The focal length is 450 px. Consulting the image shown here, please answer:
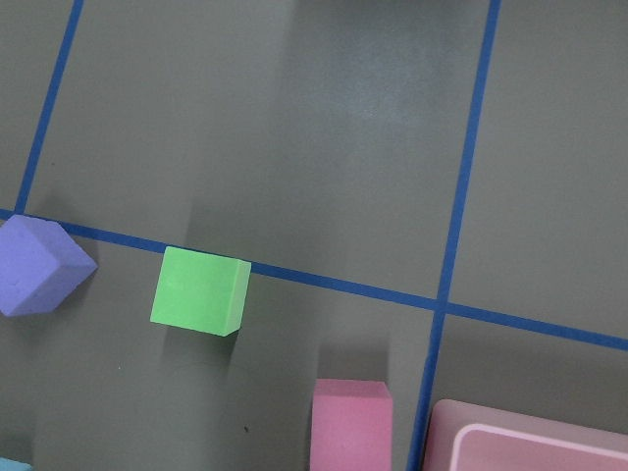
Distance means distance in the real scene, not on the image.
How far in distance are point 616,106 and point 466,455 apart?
342mm

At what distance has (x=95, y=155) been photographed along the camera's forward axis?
0.431 meters

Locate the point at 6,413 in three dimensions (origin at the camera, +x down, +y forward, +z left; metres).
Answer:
(0.164, 0.409, 0.280)

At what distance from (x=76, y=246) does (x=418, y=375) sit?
330 millimetres

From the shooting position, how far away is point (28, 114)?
437 mm

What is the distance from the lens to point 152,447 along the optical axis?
0.401m

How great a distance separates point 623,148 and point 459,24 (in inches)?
7.42

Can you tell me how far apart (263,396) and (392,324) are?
5.16 inches

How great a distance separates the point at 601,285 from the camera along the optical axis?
399 millimetres

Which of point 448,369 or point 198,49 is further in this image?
point 198,49

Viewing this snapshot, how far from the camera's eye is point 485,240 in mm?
407

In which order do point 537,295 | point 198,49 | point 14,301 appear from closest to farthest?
point 14,301 → point 537,295 → point 198,49

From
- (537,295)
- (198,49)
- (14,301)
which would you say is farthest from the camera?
(198,49)

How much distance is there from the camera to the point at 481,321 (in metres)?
0.400

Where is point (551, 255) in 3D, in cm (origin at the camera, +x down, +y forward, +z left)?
(1.9, 40.3, -21.2)

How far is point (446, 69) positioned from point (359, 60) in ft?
0.269

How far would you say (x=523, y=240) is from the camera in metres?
0.405

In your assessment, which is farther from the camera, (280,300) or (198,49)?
(198,49)

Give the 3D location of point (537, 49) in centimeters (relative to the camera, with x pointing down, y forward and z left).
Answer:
(-17.2, 42.2, -20.8)

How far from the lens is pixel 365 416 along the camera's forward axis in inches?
13.28

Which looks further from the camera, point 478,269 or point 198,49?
point 198,49

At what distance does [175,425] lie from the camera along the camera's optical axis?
1.321 ft

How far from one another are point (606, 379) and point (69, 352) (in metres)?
0.478
